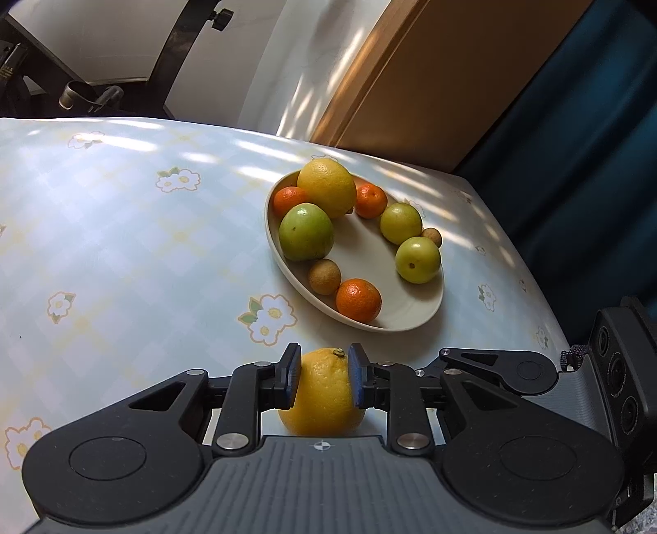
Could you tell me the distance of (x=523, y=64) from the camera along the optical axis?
14.56 inches

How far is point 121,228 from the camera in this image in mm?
210

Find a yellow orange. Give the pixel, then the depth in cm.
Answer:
[323, 394], 14.6 cm

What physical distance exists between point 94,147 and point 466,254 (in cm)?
50.1

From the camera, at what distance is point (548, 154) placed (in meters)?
0.479

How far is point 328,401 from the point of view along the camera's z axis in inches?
5.70

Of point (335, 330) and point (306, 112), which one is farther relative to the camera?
point (306, 112)

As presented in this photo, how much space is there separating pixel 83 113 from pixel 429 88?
1.852ft

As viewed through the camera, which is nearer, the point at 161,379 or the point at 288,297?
the point at 161,379

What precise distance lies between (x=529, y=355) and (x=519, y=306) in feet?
0.958

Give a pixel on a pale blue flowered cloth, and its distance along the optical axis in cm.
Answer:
(123, 230), 21.0 cm

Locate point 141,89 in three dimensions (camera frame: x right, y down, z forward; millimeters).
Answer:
(-405, -418, 495)

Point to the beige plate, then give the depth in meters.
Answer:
[414, 316], 0.277 meters

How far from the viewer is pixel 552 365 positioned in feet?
0.519

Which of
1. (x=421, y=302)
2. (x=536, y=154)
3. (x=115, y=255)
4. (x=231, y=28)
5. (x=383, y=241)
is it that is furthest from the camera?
(x=231, y=28)

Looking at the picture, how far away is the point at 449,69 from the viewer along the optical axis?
0.372 metres

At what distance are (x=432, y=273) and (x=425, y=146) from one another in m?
0.350

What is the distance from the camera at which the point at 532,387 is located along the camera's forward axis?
151 mm

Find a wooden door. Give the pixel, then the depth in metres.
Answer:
(430,74), 0.379 metres

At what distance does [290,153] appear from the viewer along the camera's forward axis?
36.8cm

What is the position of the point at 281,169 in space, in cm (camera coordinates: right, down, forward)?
(-4.9, -12.6, 34.0)
